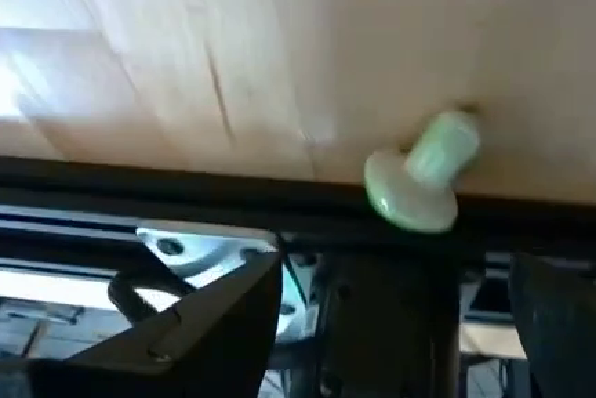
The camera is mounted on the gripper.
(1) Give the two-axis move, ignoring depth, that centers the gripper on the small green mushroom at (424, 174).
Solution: right by 0.8 centimetres, then up by 1.7 centimetres
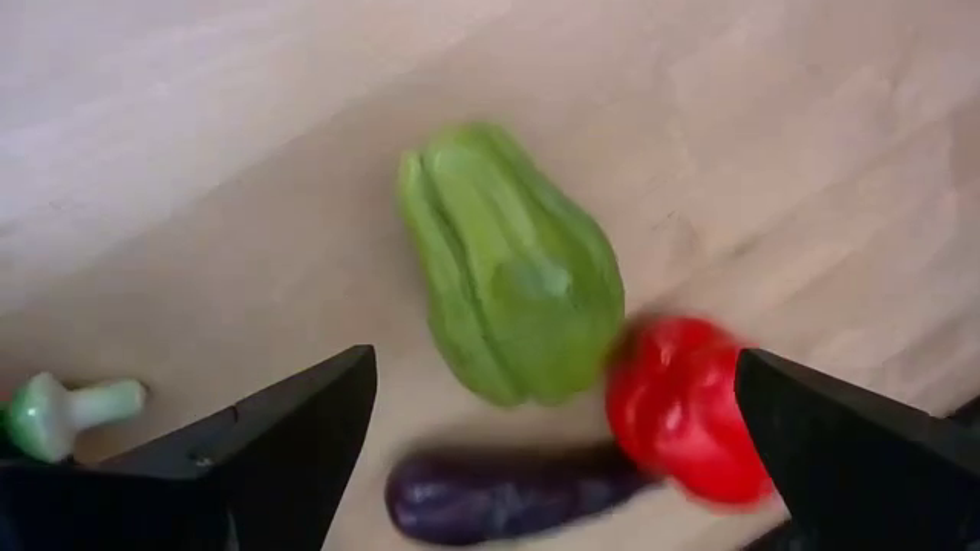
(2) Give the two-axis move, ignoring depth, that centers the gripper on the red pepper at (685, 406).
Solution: right by 6.2 centimetres, then down by 5.4 centimetres
